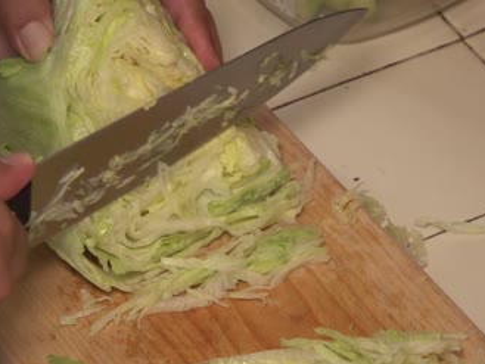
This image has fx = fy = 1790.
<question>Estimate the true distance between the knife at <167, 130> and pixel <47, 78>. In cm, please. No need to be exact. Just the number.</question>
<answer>8</answer>
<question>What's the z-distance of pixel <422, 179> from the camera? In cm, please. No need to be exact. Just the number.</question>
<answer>106</answer>
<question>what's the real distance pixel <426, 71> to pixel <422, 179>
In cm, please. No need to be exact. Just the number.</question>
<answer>9</answer>
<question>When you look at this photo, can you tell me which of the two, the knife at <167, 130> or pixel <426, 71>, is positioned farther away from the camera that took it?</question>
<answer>pixel <426, 71></answer>
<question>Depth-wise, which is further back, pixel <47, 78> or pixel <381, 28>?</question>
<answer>pixel <381, 28></answer>
